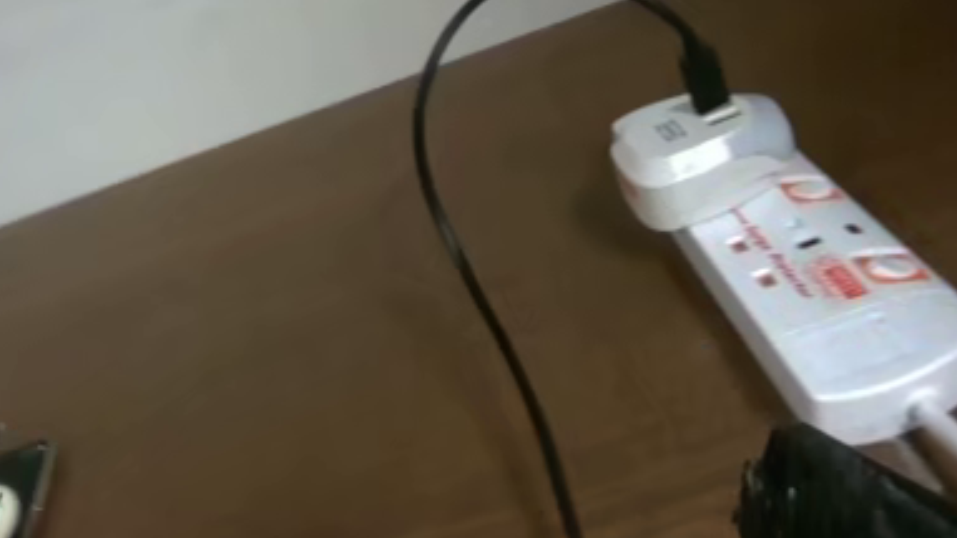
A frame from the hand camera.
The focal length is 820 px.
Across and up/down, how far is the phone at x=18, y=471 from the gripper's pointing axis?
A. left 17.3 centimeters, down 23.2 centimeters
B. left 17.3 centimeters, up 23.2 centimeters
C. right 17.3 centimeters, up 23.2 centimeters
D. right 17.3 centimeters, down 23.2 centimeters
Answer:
A
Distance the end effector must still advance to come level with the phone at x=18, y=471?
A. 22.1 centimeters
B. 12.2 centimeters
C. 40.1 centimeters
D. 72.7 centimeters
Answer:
A
